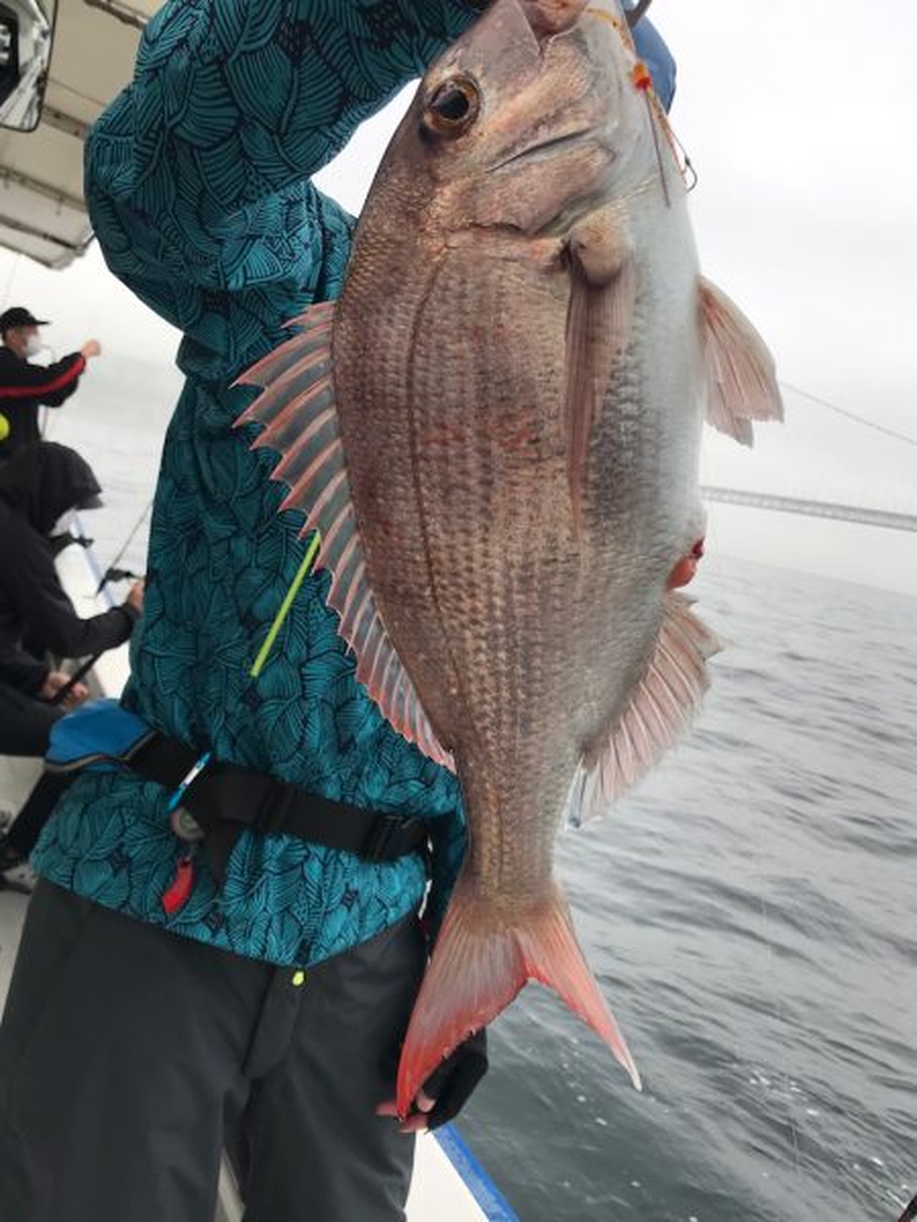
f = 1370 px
sensor-to-black waist belt distance (centimetres): 114
sensor-to-point 231,1041 distance (centimetres): 115
sensor-to-point 359,612 distance (centimetres): 91
sensor-to-point 600,756 distance (centimetres): 93
